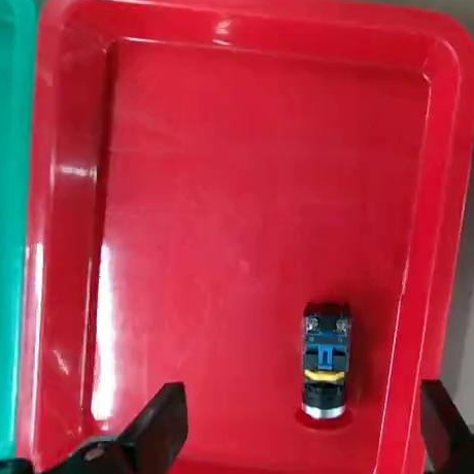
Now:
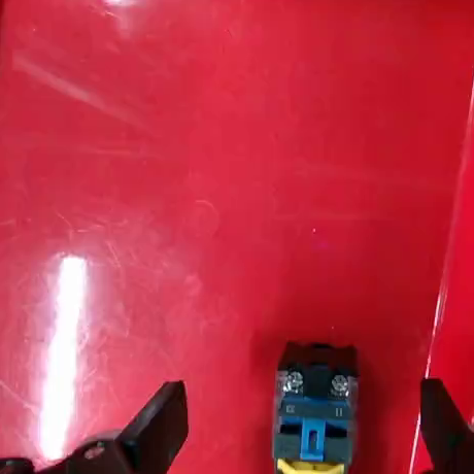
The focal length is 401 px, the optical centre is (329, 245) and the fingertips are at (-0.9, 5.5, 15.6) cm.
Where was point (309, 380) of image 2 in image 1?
[322, 322]
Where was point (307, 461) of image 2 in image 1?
[322, 369]
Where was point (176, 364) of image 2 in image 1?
[234, 318]
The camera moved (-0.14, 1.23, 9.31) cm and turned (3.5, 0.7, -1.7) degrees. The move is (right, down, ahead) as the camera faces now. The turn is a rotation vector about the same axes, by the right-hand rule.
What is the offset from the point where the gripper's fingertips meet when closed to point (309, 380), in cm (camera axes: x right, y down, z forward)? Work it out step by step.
Same point in image 1: (322, 322)
Lens distortion: small
Corrected for the turn = (322, 322) rotated by (-3.5, -0.7, 1.7) degrees = (314, 347)
Parallax in y = 347 - 380 = -33 px
Pixels from centre = 347 - 245 = 102 px
Depth = (focal length * move down - pixels from centre * move ahead) / parallax = (401 * 1.23 - 102 * 9.31) / (-33) = (493.23 - 949.62) / (-33) = -456.39 / (-33) = 13.8 cm
Right of the camera = (x - centre x) * depth / focal length = (309 - 329) * 13.8 / 401 = -0.7 cm
Down from the camera = (y - centre y) * depth / focal length = (380 - 245) * 13.8 / 401 = 4.6 cm
From the fingertips = (right, down, depth) - fingertips = (-0.7, 4.6, 13.8) - (-0.9, 5.5, 15.6) = (0.2, -0.9, -1.8) cm
Between the fingers? yes
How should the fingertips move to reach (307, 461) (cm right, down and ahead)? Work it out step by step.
Same point in image 1: (322, 369)
Lens distortion: small
Corrected for the turn = (322, 369) rotated by (-3.5, -0.7, 1.7) degrees = (313, 396)
Parallax in y = 396 - 461 = -65 px
Pixels from centre = 396 - 245 = 151 px
Depth = (focal length * move down - pixels from centre * move ahead) / parallax = (401 * 1.23 - 151 * 9.31) / (-65) = (493.23 - 1405.81) / (-65) = -912.58 / (-65) = 14.0 cm
Right of the camera = (x - centre x) * depth / focal length = (307 - 329) * 14.0 / 401 = -0.8 cm
Down from the camera = (y - centre y) * depth / focal length = (461 - 245) * 14.0 / 401 = 7.5 cm
From the fingertips = (right, down, depth) - fingertips = (-0.8, 7.5, 14.0) - (-0.9, 5.5, 15.6) = (0.1, 2.0, -1.6) cm
Between the fingers? no
